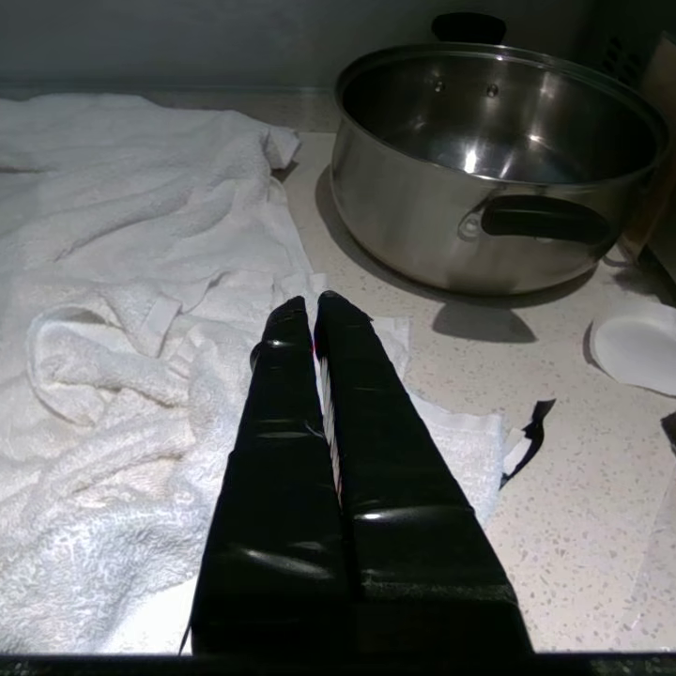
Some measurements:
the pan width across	8.1 inches.
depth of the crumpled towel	14.8 inches.
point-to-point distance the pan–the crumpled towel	15.0 inches.
